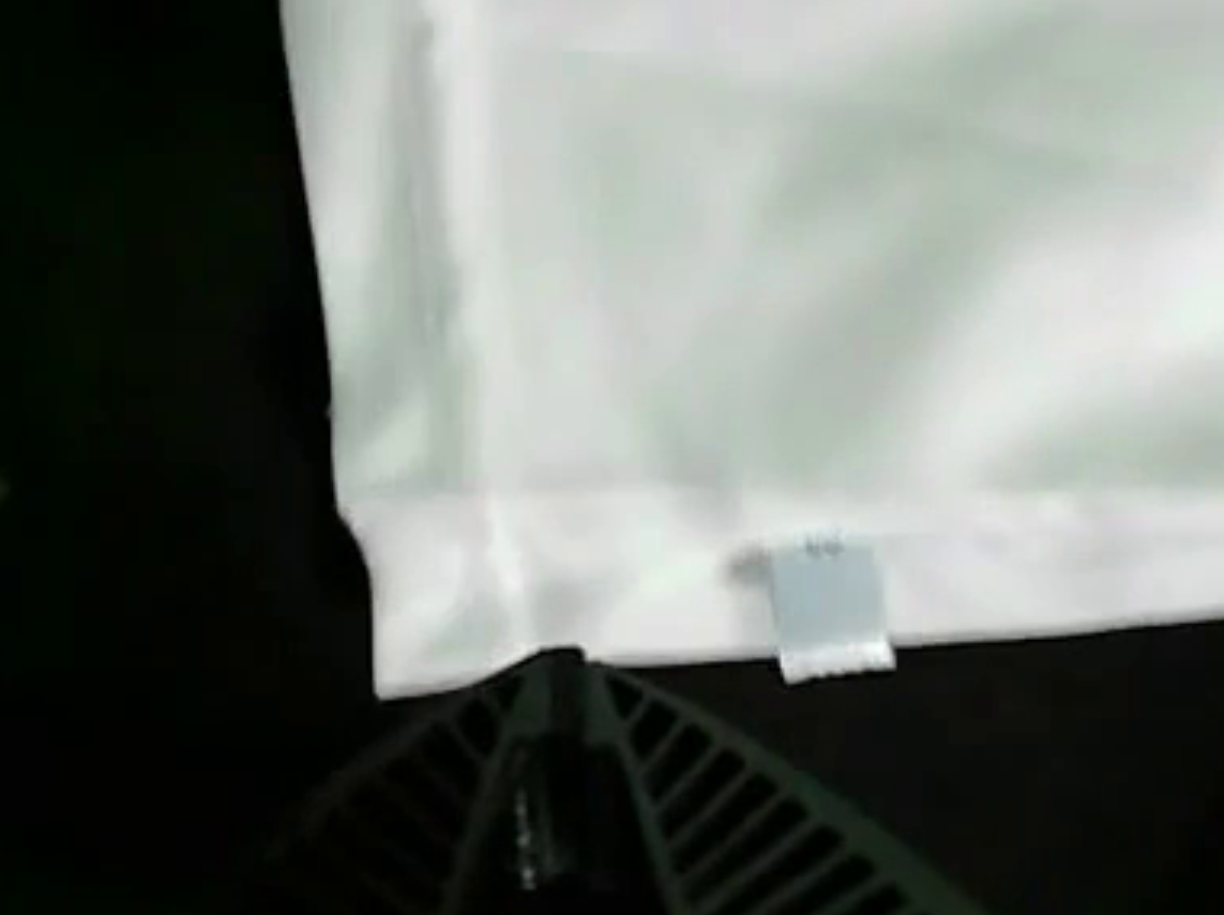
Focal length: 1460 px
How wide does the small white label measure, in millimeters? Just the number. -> 13
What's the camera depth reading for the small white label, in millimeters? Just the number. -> 181
